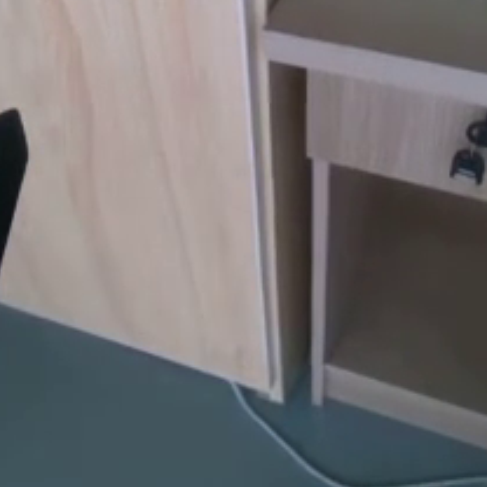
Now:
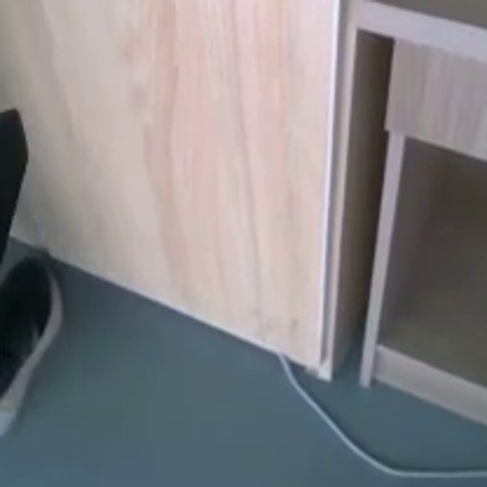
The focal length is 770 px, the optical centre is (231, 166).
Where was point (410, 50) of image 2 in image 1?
[323, 79]
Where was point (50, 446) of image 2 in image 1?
out of view
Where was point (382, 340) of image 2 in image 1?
[329, 360]
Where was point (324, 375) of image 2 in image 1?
[275, 398]
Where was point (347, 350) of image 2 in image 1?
[296, 372]
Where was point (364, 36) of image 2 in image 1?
[275, 67]
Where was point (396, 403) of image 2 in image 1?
[350, 421]
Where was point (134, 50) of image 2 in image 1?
[45, 92]
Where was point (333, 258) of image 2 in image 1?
[270, 286]
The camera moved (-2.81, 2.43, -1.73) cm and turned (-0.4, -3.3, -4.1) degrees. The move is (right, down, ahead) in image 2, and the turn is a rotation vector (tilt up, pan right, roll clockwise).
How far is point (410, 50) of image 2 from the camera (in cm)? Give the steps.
Same point in image 1: (323, 79)
Lens distortion: small
Without the rotation = (323, 79) rotated by (0.4, 3.3, 4.1) degrees = (375, 81)
Parallax in x = 375 − 410 = -35 px
Pixels from centre = 375 − 231 = 144 px
Depth = (focal length × move right − pixels from centre × move ahead) / parallax = (770 × (-2.81) − 144 × (-1.73)) / (-35) = (-2163.7 − (-249.12)) / (-35) = -1914.58 / (-35) = 54.7 cm
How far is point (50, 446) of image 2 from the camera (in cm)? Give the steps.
Same point in image 1: out of view, so can't triangulate
Depth by eye ≈ 97.6 cm
